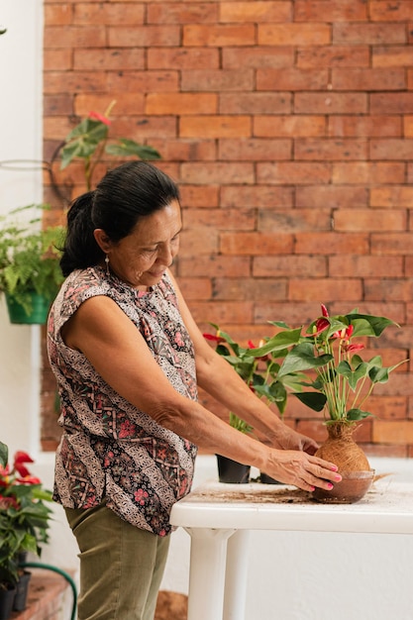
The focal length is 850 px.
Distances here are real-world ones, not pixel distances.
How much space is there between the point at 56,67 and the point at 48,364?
1.19 m

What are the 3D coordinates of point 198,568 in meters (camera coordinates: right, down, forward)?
(-0.02, 0.49, 1.64)

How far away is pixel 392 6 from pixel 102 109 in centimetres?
121

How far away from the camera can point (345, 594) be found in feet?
10.3

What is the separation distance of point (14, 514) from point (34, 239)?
1000 millimetres

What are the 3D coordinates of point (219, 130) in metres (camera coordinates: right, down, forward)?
(0.05, -0.71, 3.37)

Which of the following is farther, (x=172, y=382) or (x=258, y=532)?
(x=258, y=532)

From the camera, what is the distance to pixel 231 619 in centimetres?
209

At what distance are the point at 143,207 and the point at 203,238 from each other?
63.9 inches

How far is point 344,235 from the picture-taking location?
131 inches

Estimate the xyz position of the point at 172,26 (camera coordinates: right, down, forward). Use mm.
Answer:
(-133, -1125, 3387)

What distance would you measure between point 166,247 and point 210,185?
1.62 m

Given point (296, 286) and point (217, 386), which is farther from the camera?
point (296, 286)

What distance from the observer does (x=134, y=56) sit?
3.40 metres

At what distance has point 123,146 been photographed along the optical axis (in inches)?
127

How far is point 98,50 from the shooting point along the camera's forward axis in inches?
134

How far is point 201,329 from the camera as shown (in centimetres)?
342

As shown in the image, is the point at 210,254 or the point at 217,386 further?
the point at 210,254

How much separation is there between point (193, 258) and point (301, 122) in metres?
0.68

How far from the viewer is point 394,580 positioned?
311cm

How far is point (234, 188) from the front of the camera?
337 cm
